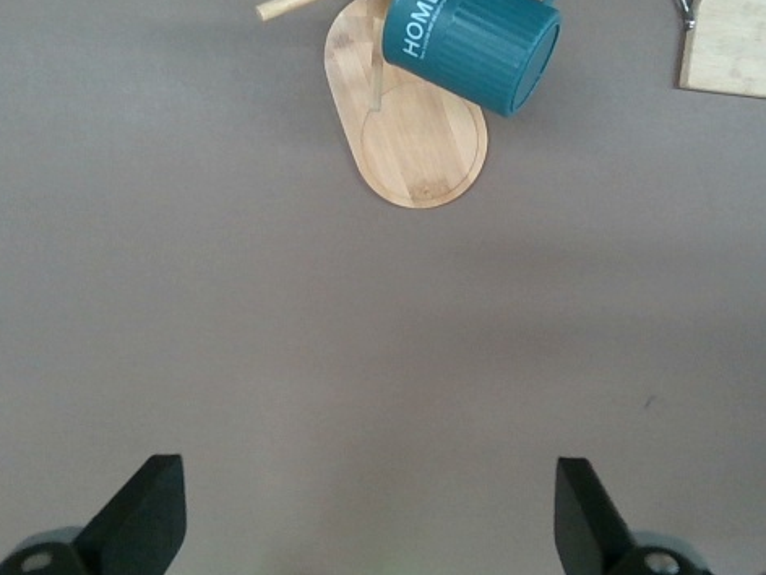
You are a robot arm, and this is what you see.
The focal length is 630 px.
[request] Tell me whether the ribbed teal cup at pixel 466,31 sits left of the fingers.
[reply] no
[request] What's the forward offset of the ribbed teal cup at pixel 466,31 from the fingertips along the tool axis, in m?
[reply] 0.242
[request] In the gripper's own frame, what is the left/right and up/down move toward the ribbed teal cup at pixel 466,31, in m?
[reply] 0.046 right; 0.181 up
